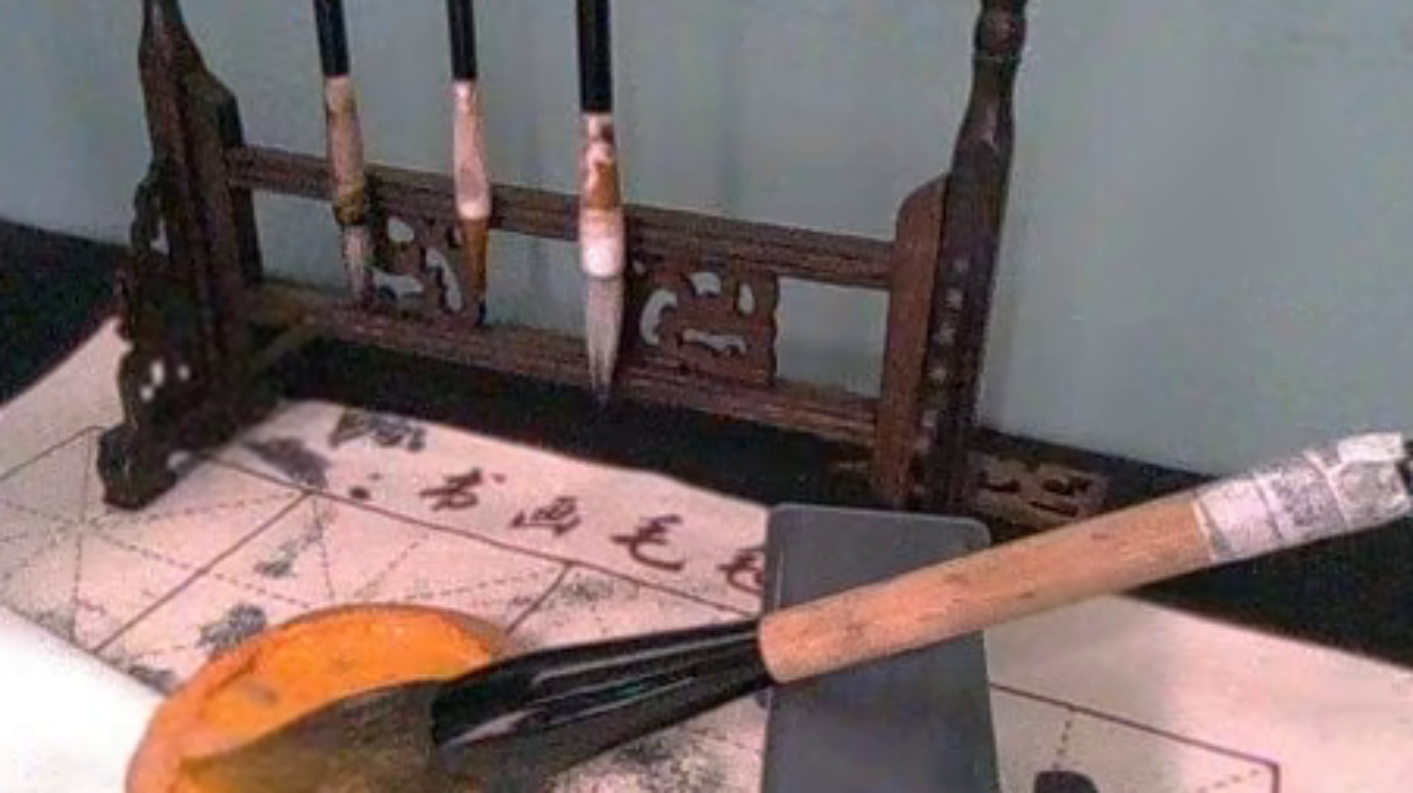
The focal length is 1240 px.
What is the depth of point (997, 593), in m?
0.214
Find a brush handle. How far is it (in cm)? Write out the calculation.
Position in the image: (1342, 487)
Edge pixels: (764, 652), (1405, 469)
Apparent size = sqrt((1405 - 764)^2 + (652 - 469)^2) = 667 px
True size: about 11.1 cm
Depth = focal length * true size / apparent size = 1240 * 11.1 / 667 = 20.6 cm
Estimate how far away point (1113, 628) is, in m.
0.352
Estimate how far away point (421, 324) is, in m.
0.386
